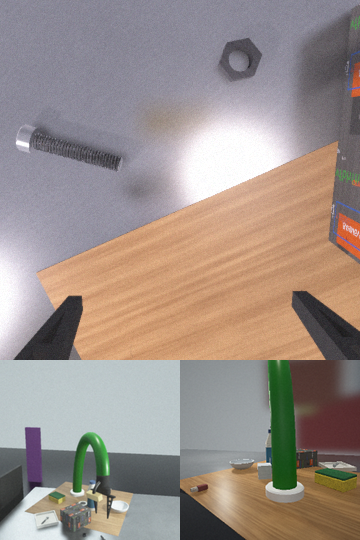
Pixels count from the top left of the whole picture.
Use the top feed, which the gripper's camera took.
Of the spot at pixel column 14, row 332 and the nut at column 248, row 51, the one with the larger depth is the spot at pixel column 14, row 332.
Measured from the camera, the bolt at column 57, row 146 is 6.3 inches away.
From the lens, the spot at pixel column 72, row 177 is about 6.8 inches away.
The estimated depth of the spot at pixel column 297, row 345 from the camera is 7.3 inches.
